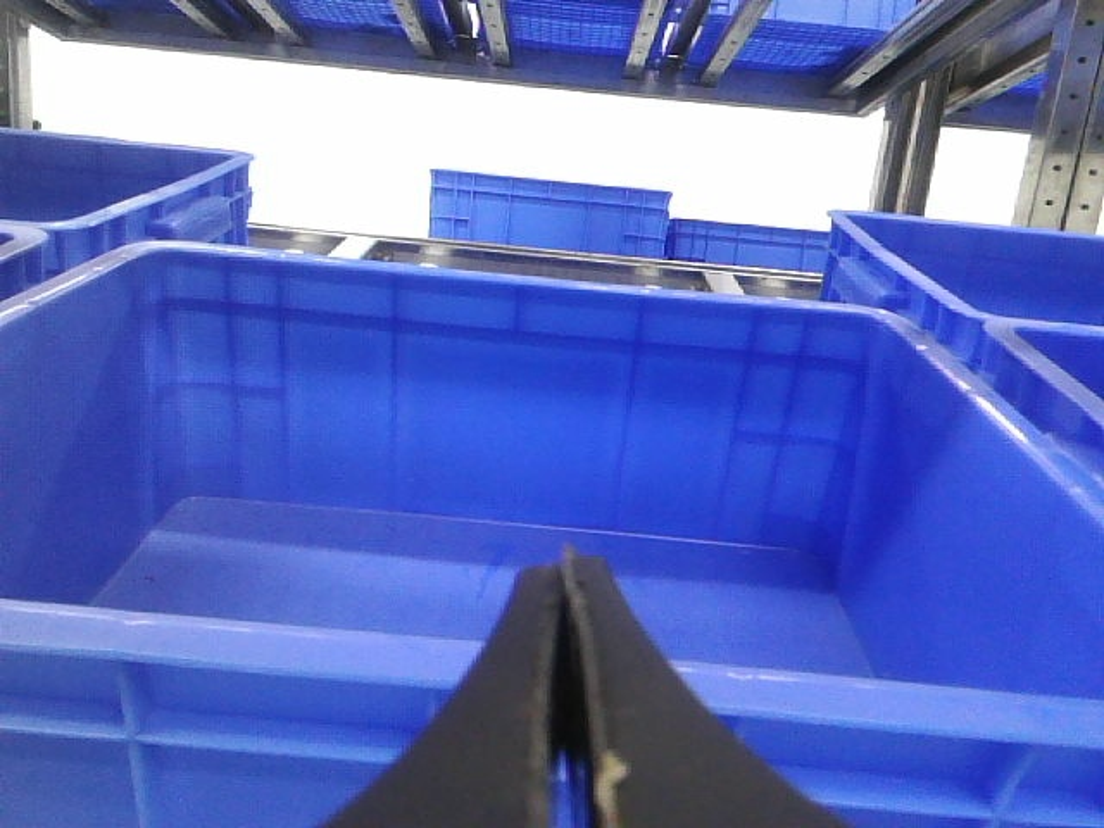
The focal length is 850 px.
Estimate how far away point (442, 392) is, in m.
0.50
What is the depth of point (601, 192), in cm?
151.2
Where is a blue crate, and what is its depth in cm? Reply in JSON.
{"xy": [473, 206], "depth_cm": 152.3}
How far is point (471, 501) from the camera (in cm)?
52.6
